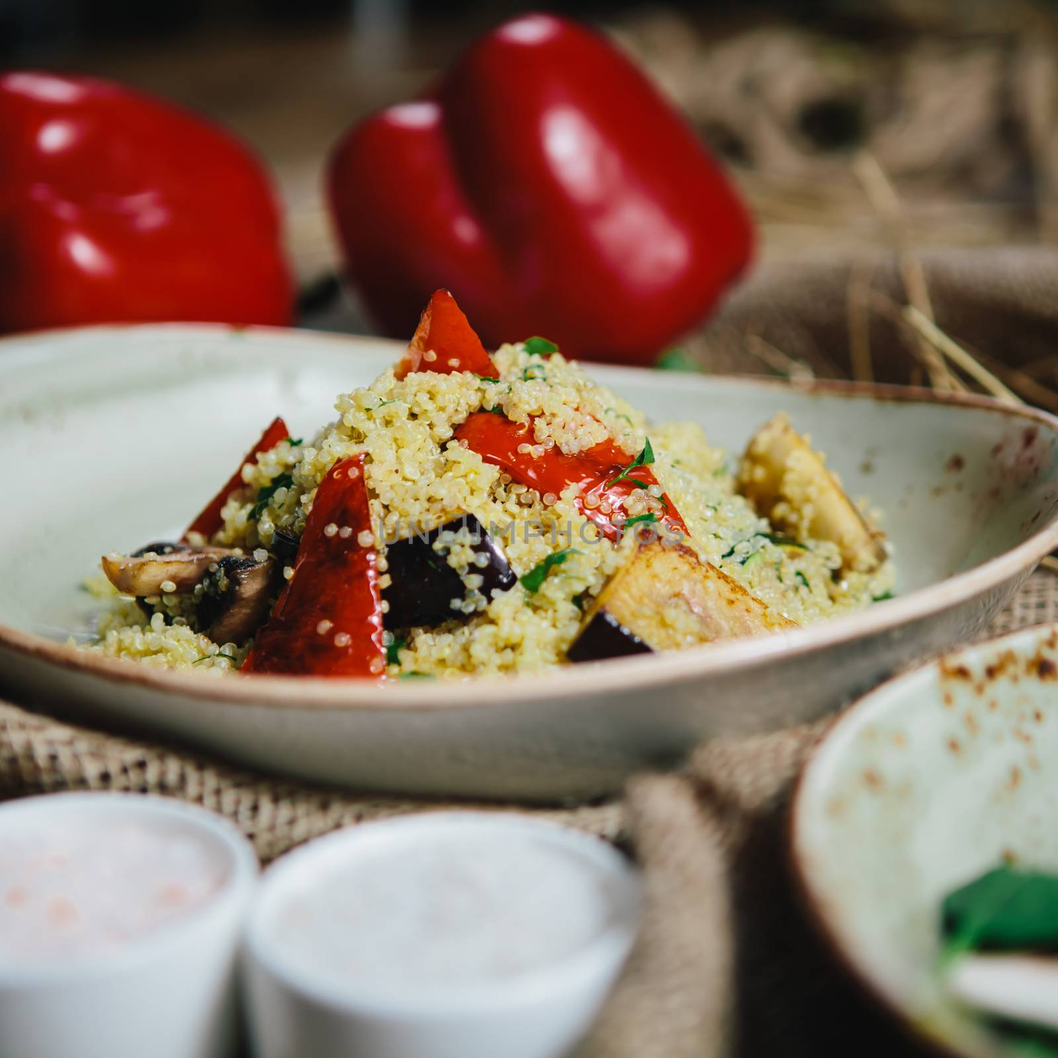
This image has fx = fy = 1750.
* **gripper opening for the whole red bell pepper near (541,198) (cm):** 8.0
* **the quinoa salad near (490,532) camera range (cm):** 25.8
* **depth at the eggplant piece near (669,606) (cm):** 24.5
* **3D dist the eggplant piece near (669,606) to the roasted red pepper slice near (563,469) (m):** 0.031
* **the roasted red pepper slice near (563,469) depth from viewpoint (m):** 0.264
